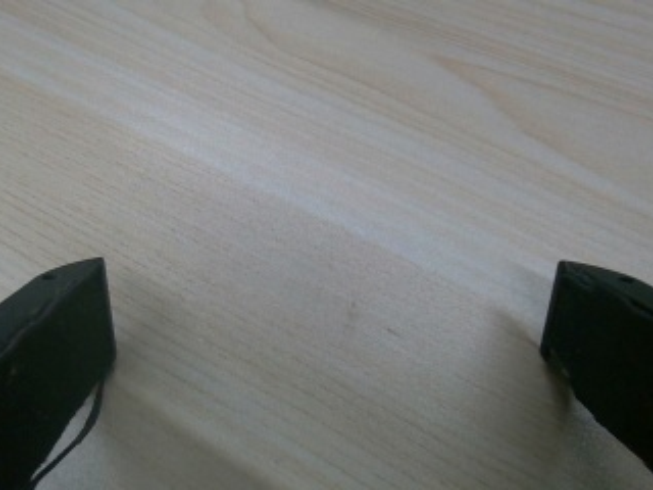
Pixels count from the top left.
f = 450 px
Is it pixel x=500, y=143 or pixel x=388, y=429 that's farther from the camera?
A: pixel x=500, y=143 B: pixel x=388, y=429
A
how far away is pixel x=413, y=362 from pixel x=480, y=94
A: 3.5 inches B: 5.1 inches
A
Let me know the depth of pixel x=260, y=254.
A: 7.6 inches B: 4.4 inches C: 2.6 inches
B
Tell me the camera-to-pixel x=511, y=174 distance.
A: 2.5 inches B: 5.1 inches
B
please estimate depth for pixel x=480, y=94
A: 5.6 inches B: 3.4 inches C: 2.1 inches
A
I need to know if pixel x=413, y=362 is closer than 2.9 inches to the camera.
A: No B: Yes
A
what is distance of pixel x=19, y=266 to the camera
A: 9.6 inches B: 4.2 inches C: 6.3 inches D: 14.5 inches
B
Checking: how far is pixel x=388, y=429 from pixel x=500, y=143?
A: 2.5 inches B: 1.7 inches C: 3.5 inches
C
